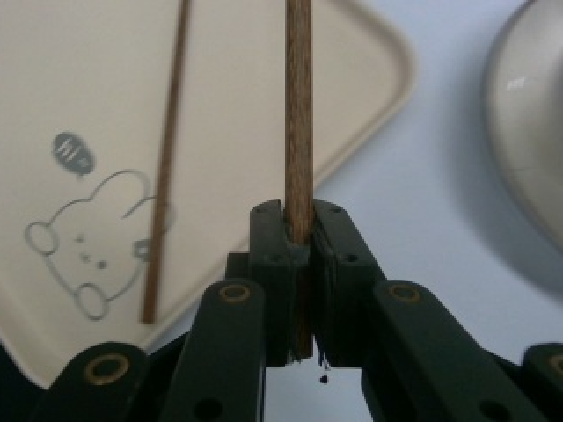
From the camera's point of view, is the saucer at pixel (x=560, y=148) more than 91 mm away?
Yes
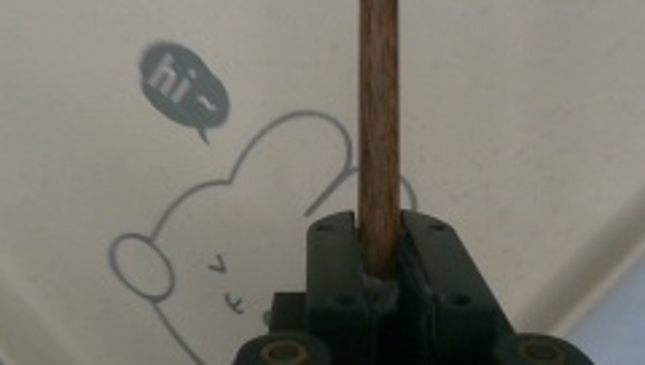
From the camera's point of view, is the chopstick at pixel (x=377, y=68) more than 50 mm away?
Yes
